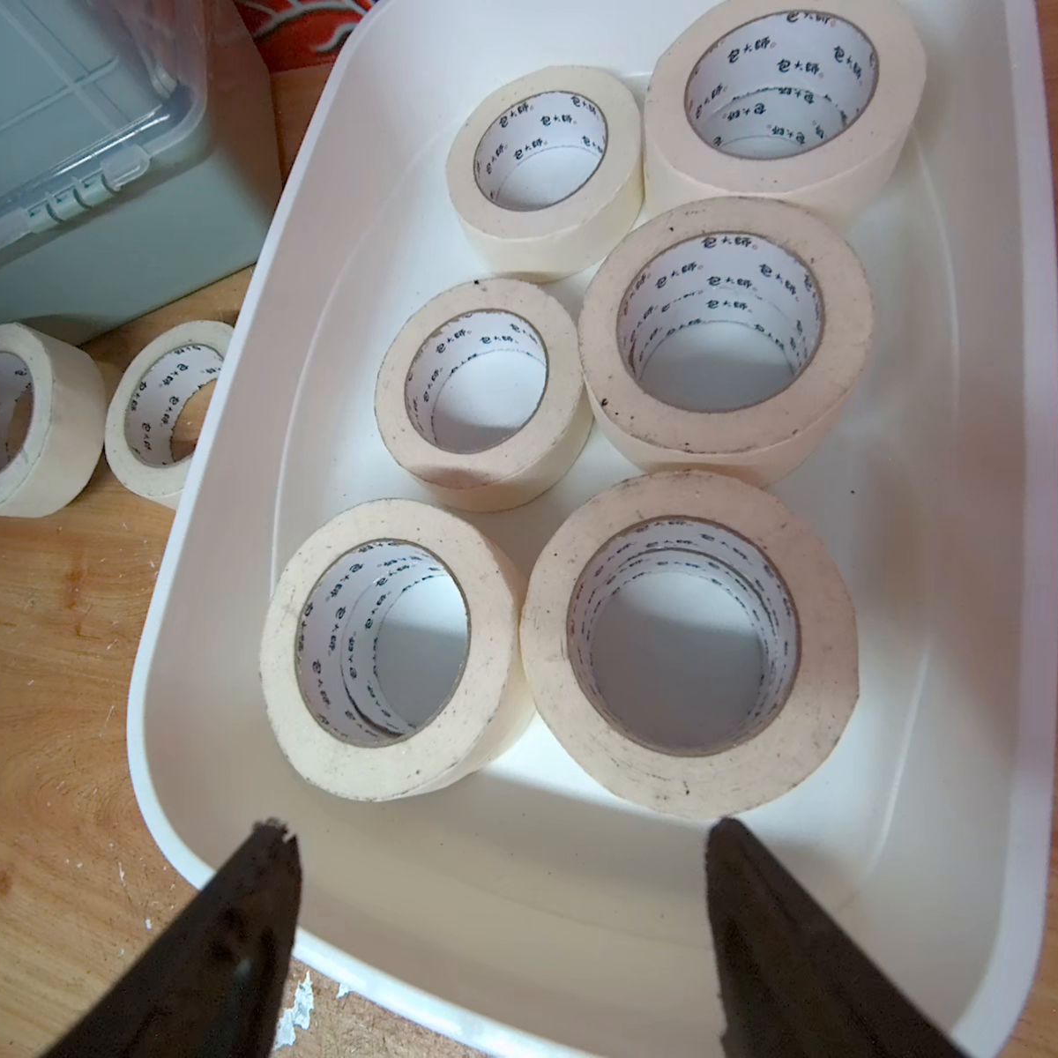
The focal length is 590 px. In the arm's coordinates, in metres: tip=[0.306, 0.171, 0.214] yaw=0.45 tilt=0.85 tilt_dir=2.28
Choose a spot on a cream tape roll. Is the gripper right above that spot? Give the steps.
Cream tape roll: at (781, 100)
Spot straight below the gripper: (620, 792)
Error right in the picture: about 0.111 m
Error up in the picture: about 0.326 m
Picture right, in the arm's axes = (cos(yaw), sin(yaw)) = (cos(0.45), sin(0.45)) = (0.900, 0.435)
Picture up, in the arm's axes = (-sin(yaw), cos(yaw)) = (-0.435, 0.900)
Move = error right * picture right + error up * picture up = 0.111 * (0.900, 0.435) + 0.326 * (-0.435, 0.900) = (-0.042, 0.342) m
Target = tip + move = (0.306, 0.171) + (-0.042, 0.342) = (0.264, 0.513) m
Length of the move = sqrt((-0.042)^2 + 0.342^2) = 0.345 m
Lined up (within 0.02 m)? 0.345 >= 0.02, so no
